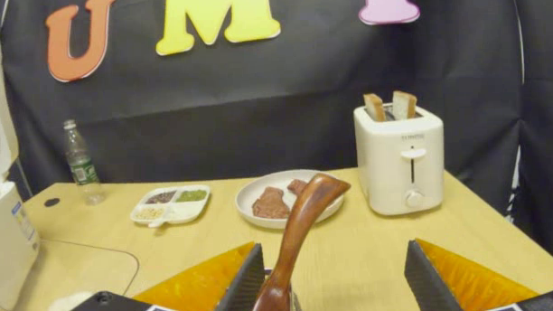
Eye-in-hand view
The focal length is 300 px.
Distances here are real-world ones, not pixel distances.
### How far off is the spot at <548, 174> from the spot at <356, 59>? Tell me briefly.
Looks like 0.699 m.

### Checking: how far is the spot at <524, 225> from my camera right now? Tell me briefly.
0.696 m from the camera.

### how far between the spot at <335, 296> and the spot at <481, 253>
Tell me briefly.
Approximately 0.194 m.

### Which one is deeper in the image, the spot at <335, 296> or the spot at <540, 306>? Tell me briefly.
Farther: the spot at <335, 296>

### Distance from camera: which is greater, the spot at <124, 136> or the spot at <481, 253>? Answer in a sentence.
The spot at <124, 136> is deeper.

